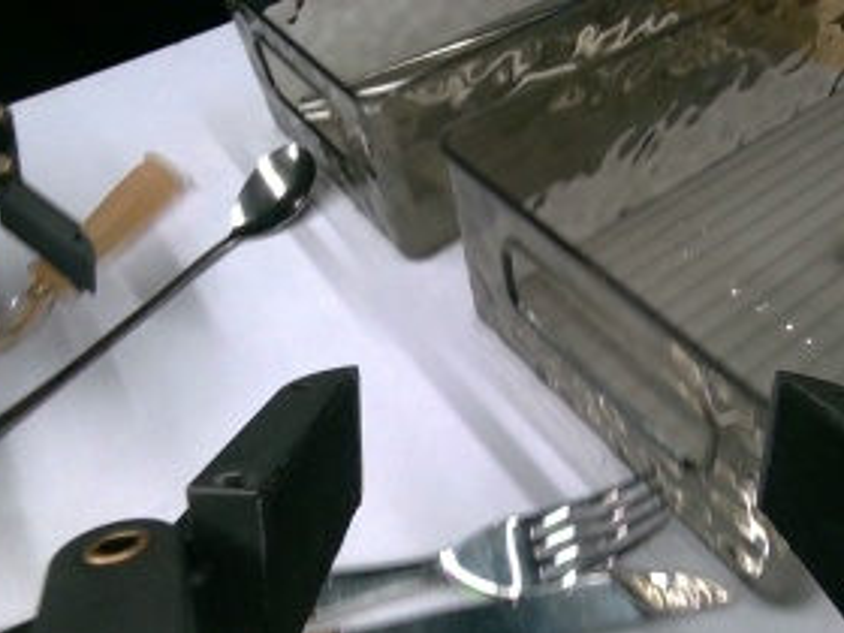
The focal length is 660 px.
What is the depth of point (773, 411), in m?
0.097
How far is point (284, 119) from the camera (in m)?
0.328
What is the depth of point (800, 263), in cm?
25.2
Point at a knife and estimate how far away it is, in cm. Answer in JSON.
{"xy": [619, 598], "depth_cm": 18.1}
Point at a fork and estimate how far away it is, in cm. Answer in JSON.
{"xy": [538, 547], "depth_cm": 19.2}
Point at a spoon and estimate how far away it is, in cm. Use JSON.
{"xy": [272, 197], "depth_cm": 29.8}
